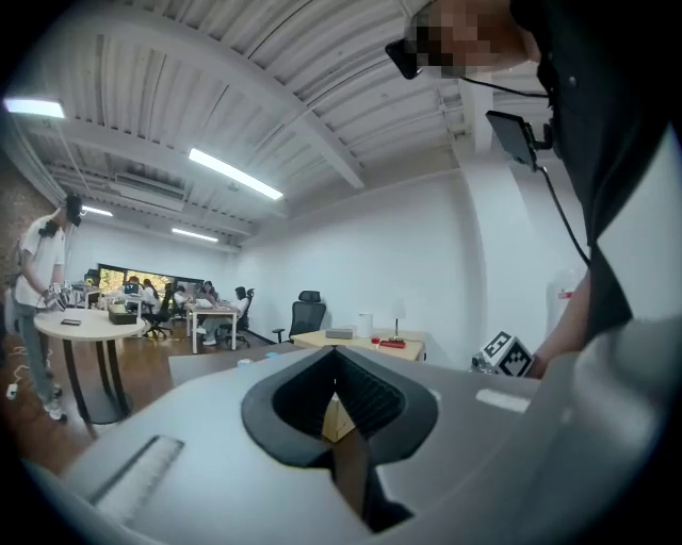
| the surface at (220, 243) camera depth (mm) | 3965 |
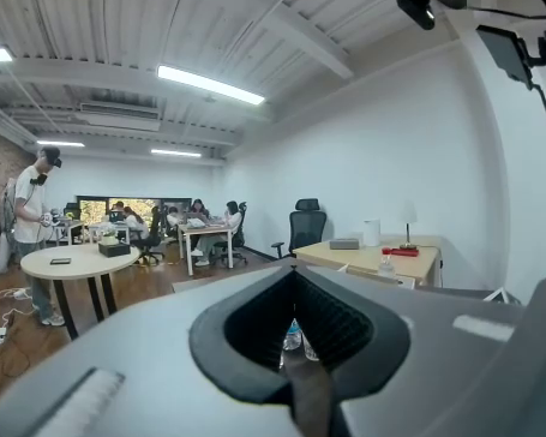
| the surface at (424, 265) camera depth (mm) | 813 |
